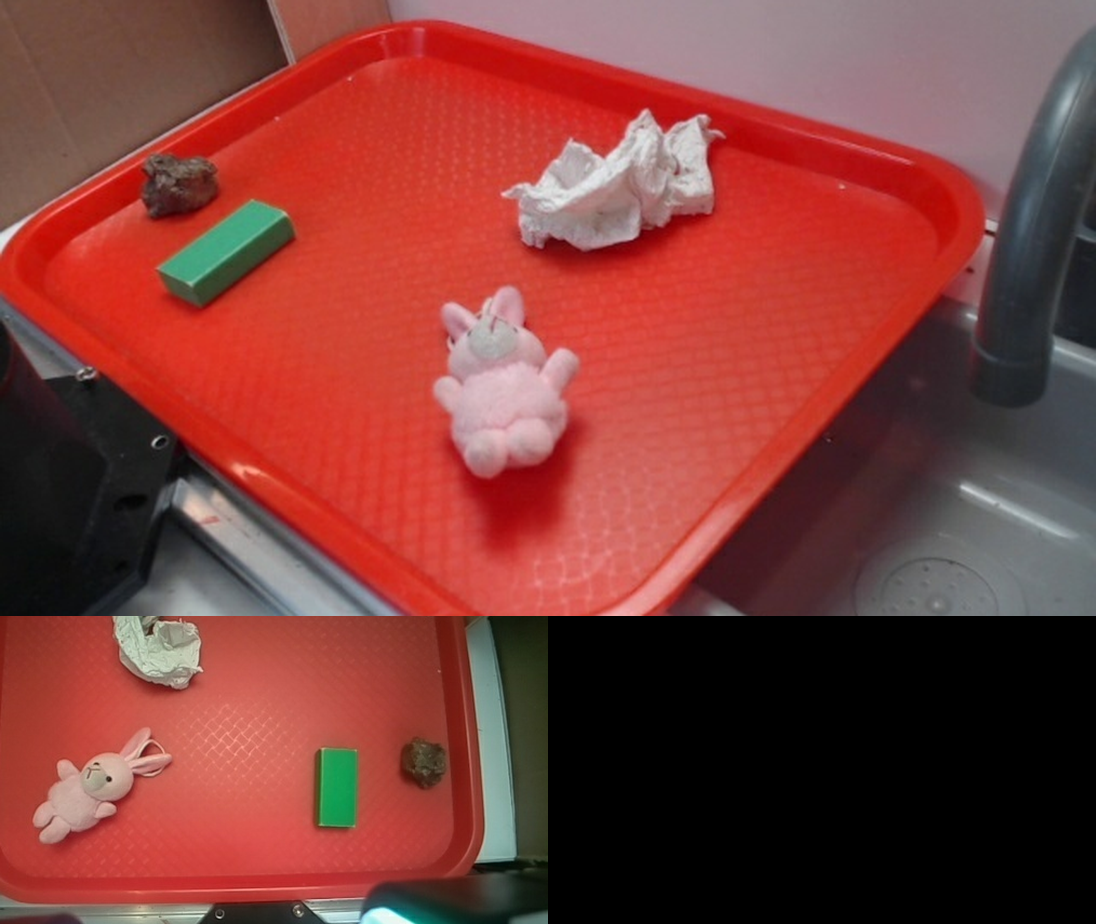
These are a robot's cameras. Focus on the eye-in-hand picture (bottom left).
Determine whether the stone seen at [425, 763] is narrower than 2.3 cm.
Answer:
no
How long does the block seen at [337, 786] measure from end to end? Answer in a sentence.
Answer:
The longest measurement of the block seen at [337, 786] is around 6 cm.
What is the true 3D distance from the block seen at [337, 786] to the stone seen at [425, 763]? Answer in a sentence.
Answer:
The straight-line distance between the block seen at [337, 786] and the stone seen at [425, 763] is 7 cm.
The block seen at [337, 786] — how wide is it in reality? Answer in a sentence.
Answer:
To fit around the block seen at [337, 786], the fingers should spread 3 cm.
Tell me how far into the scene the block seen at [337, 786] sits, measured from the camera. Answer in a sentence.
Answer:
From where the picture was taken, the block seen at [337, 786] is about 28 cm away.
